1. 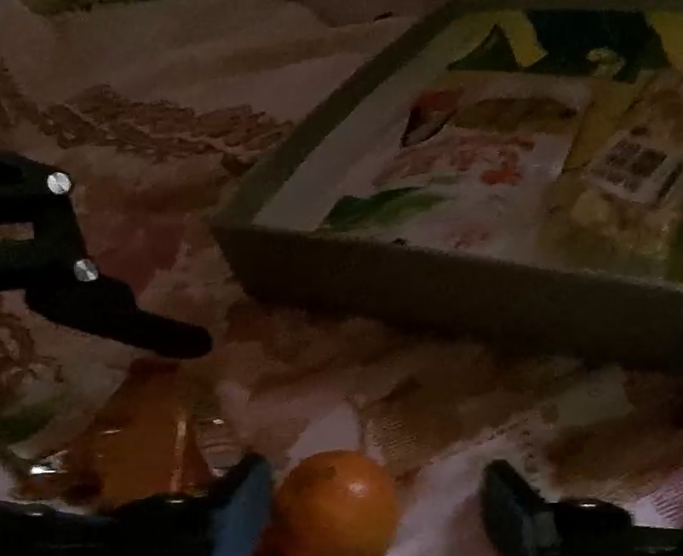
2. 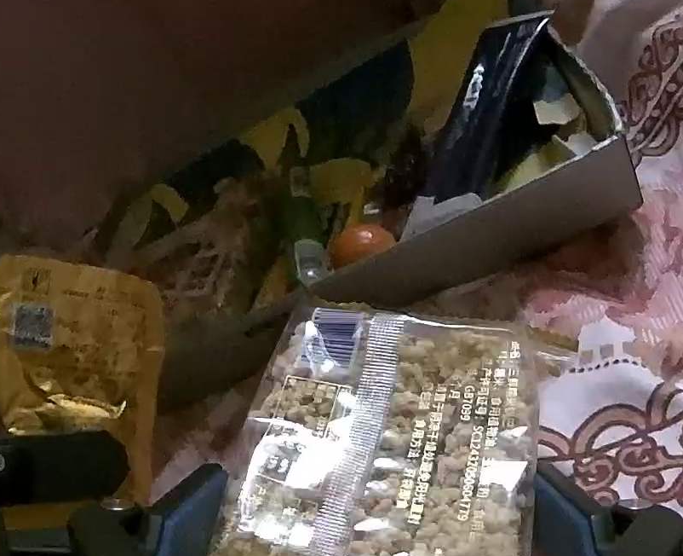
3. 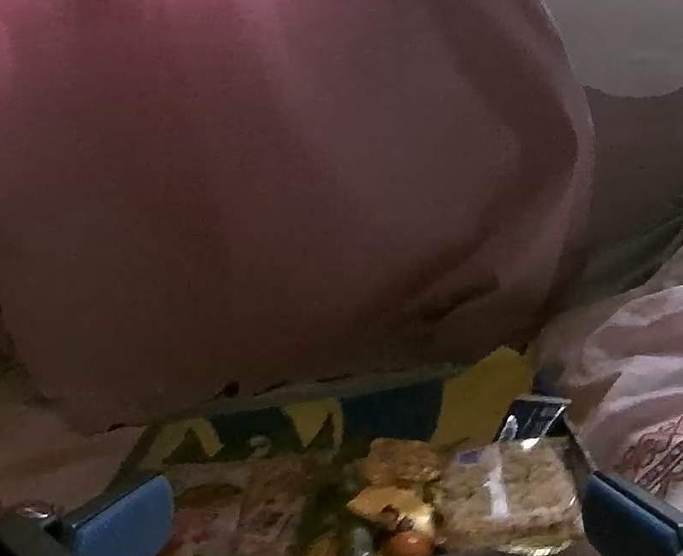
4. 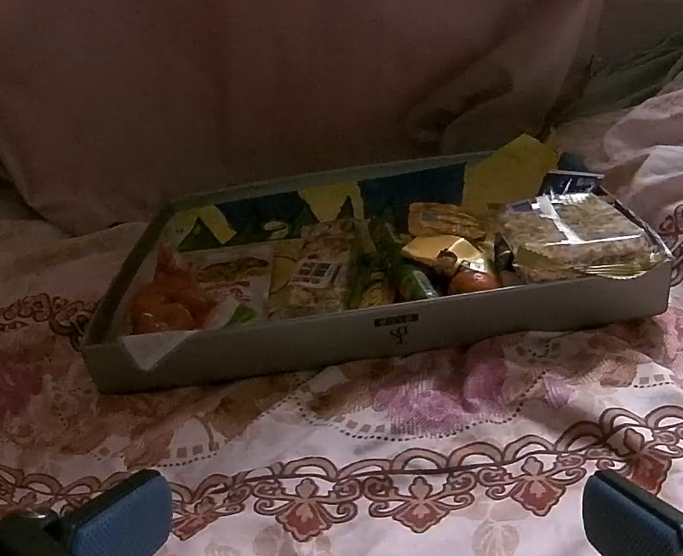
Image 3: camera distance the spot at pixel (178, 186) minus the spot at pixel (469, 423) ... 21.3 cm
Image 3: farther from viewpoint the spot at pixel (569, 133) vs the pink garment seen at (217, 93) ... The pink garment seen at (217, 93)
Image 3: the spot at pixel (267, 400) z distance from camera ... 59.6 cm
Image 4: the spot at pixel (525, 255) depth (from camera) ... 33.0 cm
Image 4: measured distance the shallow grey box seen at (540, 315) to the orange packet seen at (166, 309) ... 21.8 cm
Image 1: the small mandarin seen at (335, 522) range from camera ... 13.4 cm
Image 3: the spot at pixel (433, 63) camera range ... 64.0 cm
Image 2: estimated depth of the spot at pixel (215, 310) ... 30.0 cm
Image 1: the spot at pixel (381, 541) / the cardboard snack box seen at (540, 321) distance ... 7.7 cm
